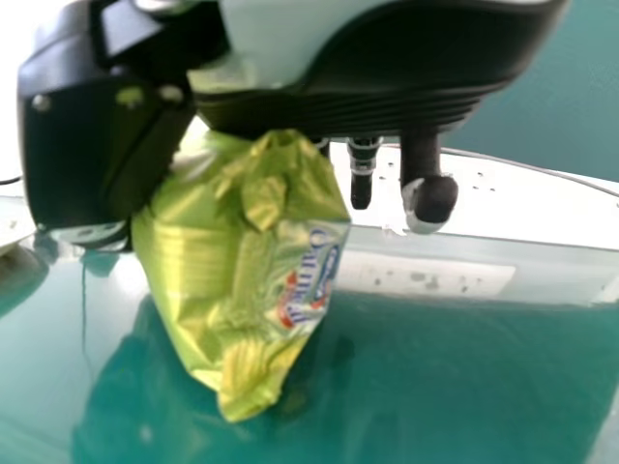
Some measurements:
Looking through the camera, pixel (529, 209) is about 428 millimeters away.
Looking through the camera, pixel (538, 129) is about 492 millimeters away.
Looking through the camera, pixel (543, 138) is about 495 millimeters away.
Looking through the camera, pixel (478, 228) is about 412 millimeters away.
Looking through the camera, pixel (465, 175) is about 451 millimeters away.
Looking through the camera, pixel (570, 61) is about 464 millimeters away.
